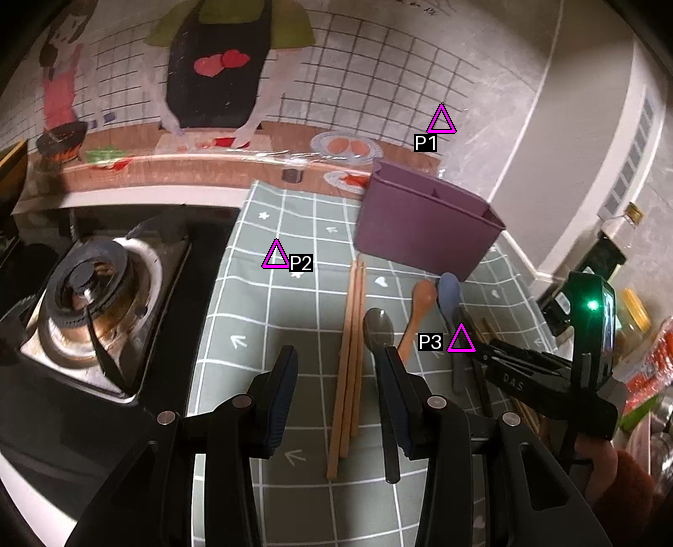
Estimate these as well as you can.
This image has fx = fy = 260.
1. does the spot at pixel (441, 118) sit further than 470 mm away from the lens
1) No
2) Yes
1
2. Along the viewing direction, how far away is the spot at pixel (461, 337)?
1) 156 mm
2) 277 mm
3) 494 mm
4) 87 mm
2
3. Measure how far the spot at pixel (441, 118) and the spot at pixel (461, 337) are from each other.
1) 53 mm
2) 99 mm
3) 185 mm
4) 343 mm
4
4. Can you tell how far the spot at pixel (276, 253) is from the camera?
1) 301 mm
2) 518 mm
1
